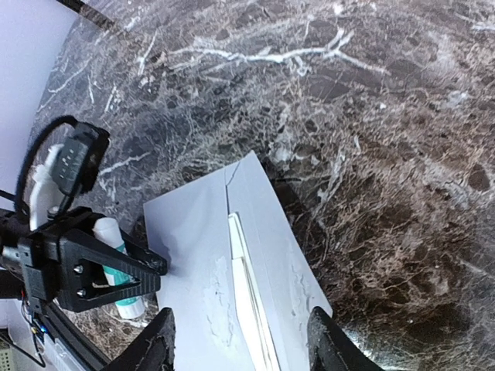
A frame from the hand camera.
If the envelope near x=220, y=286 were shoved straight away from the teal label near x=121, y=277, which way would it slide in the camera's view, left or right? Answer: right
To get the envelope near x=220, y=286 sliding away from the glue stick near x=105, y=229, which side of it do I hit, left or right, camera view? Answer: left
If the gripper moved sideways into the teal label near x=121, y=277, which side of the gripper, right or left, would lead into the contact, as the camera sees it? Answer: left
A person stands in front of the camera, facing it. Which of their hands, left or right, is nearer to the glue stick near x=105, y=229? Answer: right
